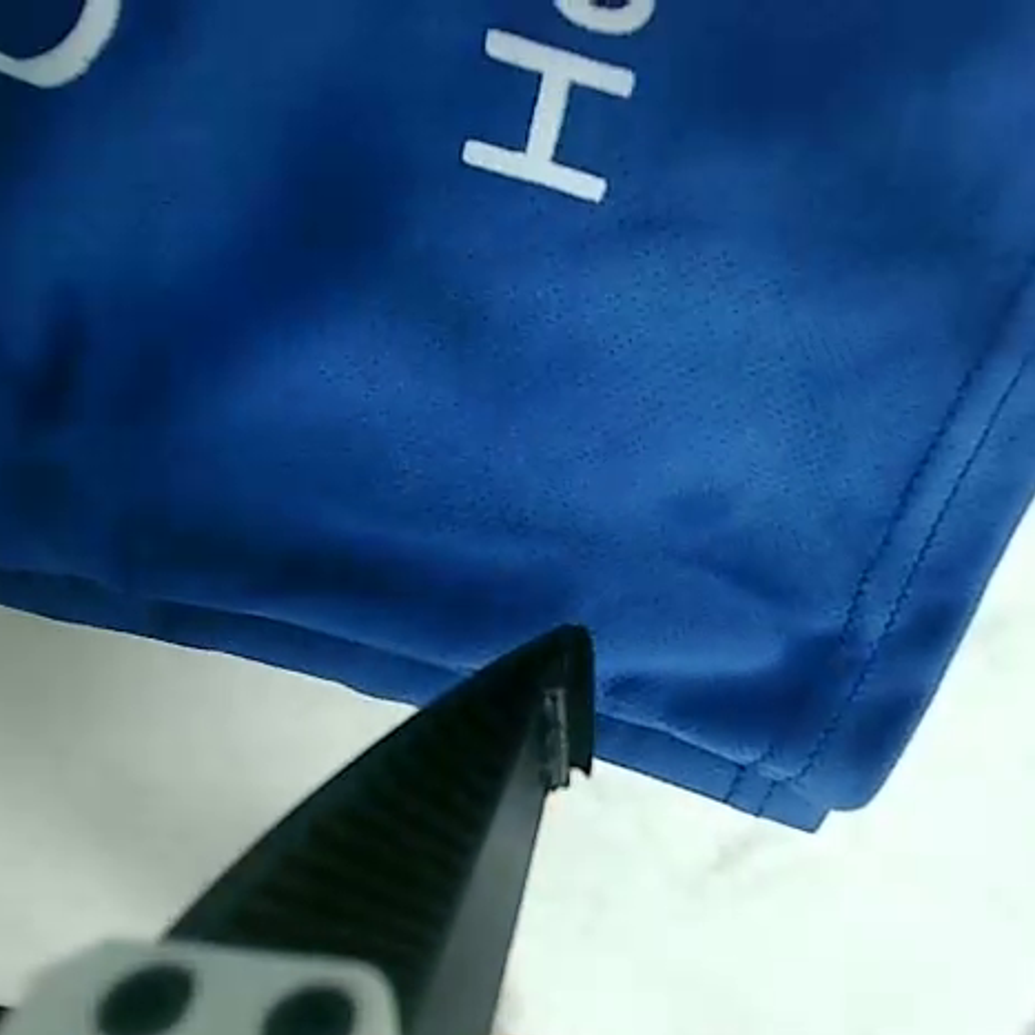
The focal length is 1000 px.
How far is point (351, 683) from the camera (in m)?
0.187
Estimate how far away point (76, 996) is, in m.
0.069
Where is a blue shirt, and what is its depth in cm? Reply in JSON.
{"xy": [586, 331], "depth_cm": 14.9}
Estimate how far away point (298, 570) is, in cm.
17.4
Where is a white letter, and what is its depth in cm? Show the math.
Pixel: (541, 123)
Edges: (526, 180), (565, 51)
Apparent size = √((565 - 526)² + (180 - 51)²) = 135 px
Real size ≈ 1.7 cm
Distance = focal length · real size / apparent size = 1000 · 1.7 / 135 = 12.6 cm
